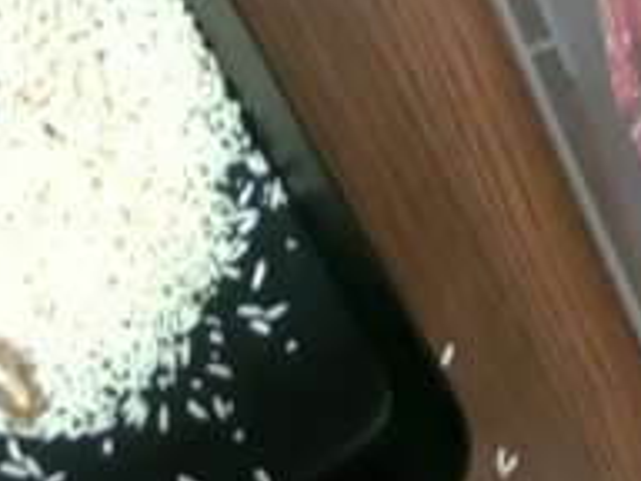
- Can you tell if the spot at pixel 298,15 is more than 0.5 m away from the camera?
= no
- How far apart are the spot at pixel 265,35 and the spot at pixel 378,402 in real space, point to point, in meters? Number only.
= 0.097
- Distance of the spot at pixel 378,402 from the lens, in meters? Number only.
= 0.283
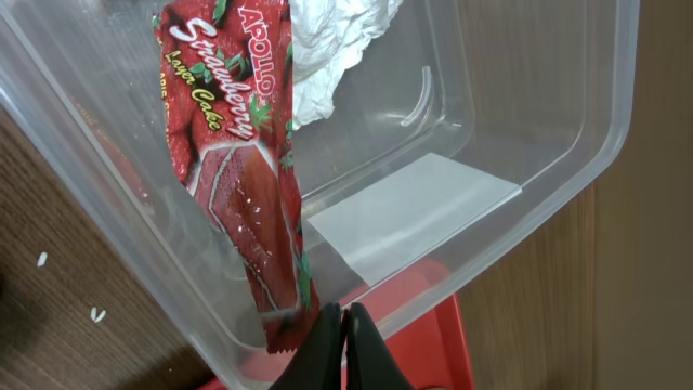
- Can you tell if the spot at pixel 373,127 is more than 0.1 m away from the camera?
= yes
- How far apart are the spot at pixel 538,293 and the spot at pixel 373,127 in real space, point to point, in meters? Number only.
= 0.278
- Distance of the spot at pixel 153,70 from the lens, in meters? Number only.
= 0.150
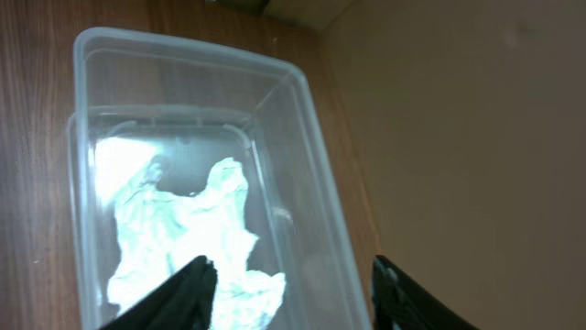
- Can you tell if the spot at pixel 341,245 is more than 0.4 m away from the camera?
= no
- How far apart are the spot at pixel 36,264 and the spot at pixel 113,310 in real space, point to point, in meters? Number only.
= 0.065
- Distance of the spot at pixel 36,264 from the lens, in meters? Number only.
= 0.219
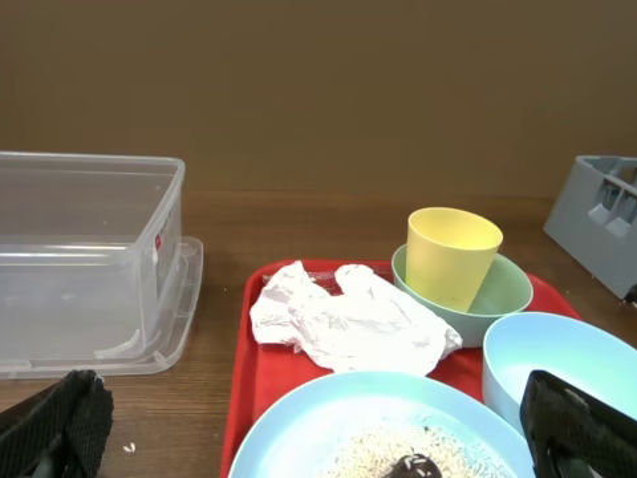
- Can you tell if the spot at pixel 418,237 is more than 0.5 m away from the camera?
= no
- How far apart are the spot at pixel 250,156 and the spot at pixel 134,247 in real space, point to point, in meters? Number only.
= 0.344
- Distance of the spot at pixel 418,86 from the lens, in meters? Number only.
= 0.568
